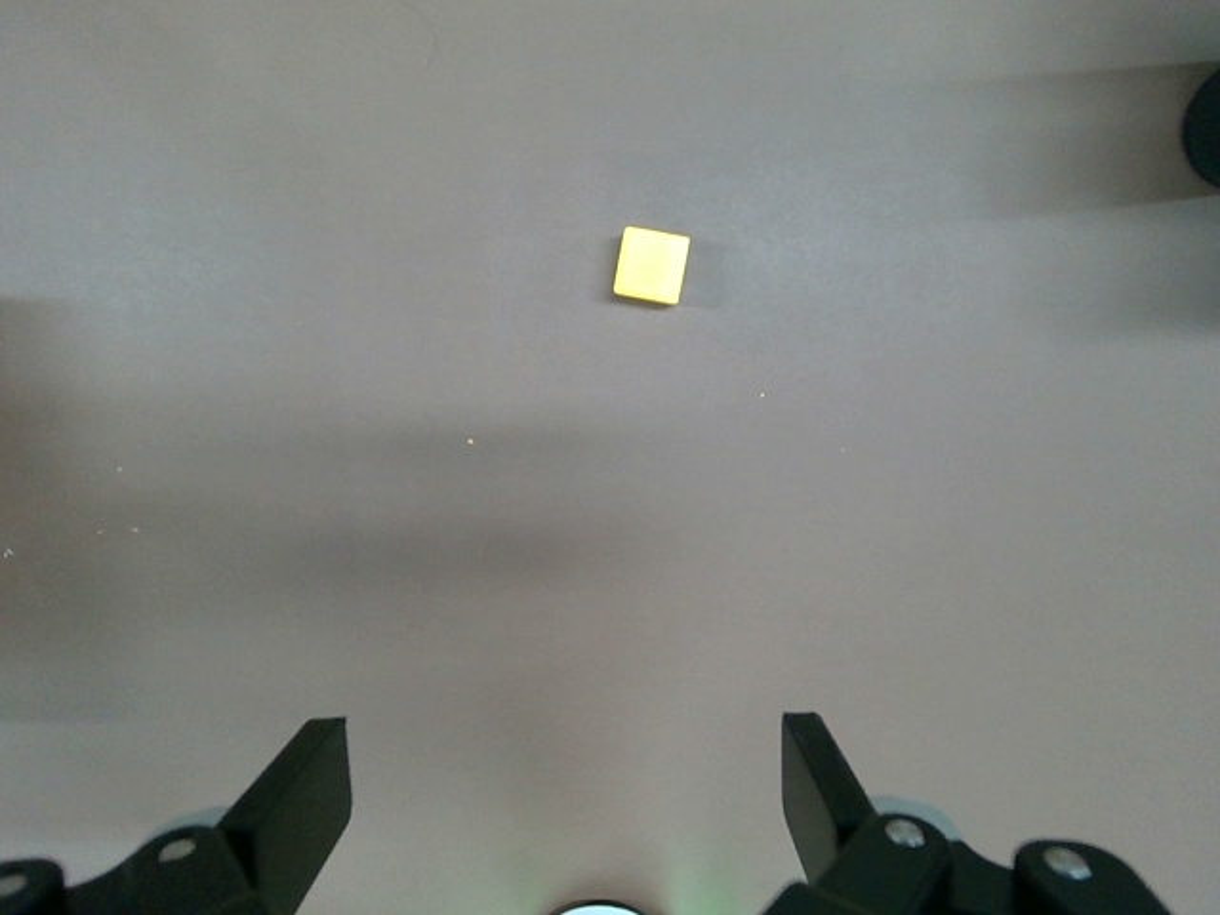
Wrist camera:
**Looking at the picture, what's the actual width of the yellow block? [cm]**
5.0 centimetres

